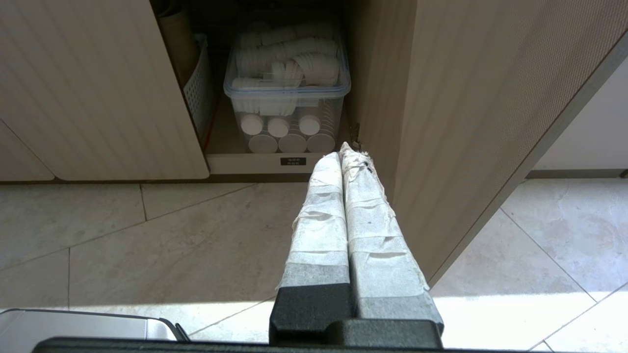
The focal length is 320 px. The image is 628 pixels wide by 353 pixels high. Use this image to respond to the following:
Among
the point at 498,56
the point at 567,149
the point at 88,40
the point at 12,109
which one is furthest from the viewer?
the point at 567,149

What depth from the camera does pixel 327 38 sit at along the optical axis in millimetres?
928

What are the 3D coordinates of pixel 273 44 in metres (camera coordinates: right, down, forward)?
(-0.116, -0.388, 0.895)

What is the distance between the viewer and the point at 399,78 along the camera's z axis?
51.2 cm

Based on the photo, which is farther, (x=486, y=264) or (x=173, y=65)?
(x=486, y=264)

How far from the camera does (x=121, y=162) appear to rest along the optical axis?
0.83 metres

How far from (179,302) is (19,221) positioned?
1.750ft

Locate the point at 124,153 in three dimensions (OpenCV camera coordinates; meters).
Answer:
(-0.489, -0.066, 0.804)

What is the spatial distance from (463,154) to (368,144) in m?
0.38

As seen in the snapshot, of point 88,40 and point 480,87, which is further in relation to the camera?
point 88,40

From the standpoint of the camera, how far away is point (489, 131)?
0.32 m

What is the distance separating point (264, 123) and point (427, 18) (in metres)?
0.51

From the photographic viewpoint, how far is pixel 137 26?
556mm

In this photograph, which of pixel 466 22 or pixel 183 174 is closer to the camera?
pixel 466 22

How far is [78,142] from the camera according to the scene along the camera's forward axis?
2.507 feet

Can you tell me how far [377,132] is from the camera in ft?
2.14

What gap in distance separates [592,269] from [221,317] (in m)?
0.94

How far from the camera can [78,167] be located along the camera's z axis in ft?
2.74

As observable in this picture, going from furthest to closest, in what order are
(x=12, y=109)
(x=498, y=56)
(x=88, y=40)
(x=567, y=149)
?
(x=567, y=149) → (x=12, y=109) → (x=88, y=40) → (x=498, y=56)

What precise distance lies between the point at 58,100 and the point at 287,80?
0.51 metres

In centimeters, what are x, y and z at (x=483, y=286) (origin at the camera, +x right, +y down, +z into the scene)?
(41.9, 26.4, 76.5)

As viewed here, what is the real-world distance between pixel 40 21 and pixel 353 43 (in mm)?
640

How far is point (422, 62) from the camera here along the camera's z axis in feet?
1.41
